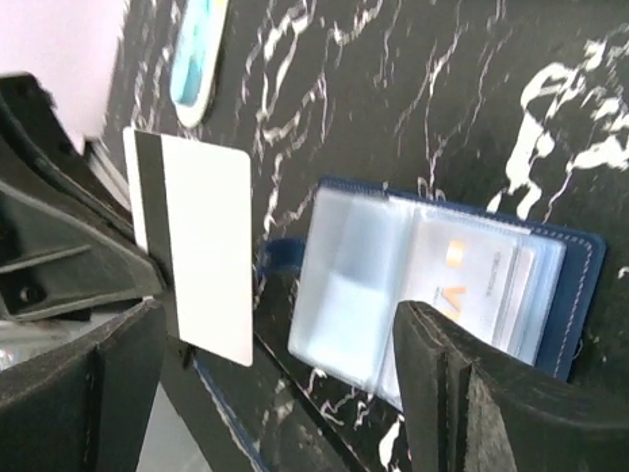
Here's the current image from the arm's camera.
[request] Given point (200, 68) and the white card at (199, 238), return the one closer to the camera.
[reply] The white card at (199, 238)
[request] If you stretched a string from point (200, 68) straight to the white card at (199, 238), how long would it be? Measure in mm. A rough figure will do.
[reply] About 301 mm
[request] Can you tell how far point (140, 422) is from the camera? Measure in mm. A rough figure will do.
[reply] About 121 mm
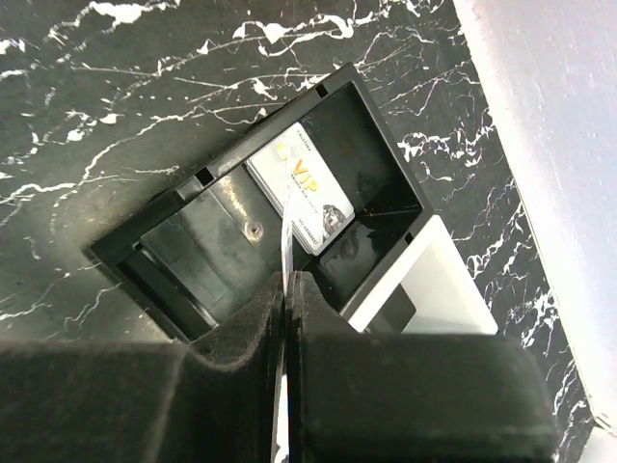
[request] Given point (485, 47) and the tray at (184, 242), return the one closer to the camera.
[reply] The tray at (184, 242)
[request] If you stretched a string from the tray at (184, 242) straight to point (579, 203), how long would it be? Measure in mm. A rough figure will do.
[reply] About 464 mm
[request] Can you tell how far point (329, 44) is from the camera? Measure in mm. A rough figure will do.
[reply] About 323 mm
